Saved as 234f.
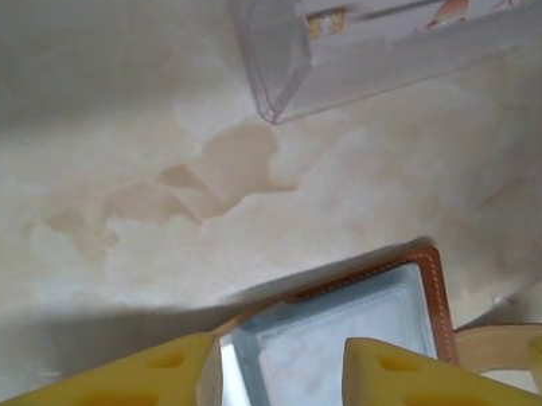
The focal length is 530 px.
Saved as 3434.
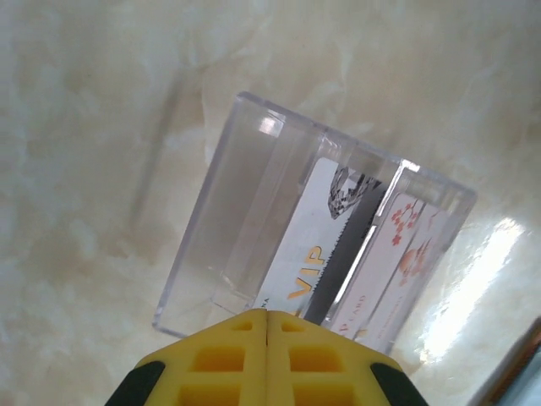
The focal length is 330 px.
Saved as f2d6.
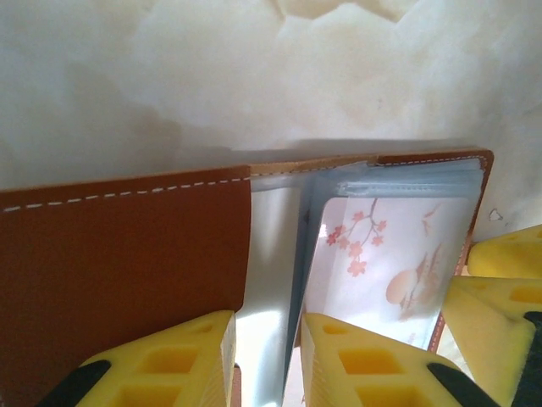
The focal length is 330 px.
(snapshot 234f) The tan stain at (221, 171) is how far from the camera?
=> 0.174 meters
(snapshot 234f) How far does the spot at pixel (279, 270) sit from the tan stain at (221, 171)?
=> 0.041 meters
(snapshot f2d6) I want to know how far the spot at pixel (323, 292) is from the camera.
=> 0.095 meters
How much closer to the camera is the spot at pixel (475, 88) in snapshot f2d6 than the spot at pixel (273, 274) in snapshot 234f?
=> 0.076 meters
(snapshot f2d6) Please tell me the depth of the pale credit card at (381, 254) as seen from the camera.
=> 0.098 meters
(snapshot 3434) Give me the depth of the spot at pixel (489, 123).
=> 0.166 meters
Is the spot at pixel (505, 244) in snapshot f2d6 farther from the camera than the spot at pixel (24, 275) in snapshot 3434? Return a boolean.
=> False
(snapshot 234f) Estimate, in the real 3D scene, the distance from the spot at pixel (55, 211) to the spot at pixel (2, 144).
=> 0.025 meters
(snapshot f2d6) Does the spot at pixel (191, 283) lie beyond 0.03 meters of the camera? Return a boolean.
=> True
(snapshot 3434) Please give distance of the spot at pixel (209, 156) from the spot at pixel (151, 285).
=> 0.088 meters
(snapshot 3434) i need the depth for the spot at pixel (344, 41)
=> 0.169 meters
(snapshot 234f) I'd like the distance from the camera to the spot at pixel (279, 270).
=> 0.188 meters
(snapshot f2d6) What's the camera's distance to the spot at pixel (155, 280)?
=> 0.077 meters
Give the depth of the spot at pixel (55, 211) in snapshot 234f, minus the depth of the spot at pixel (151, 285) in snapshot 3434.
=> -0.044 meters
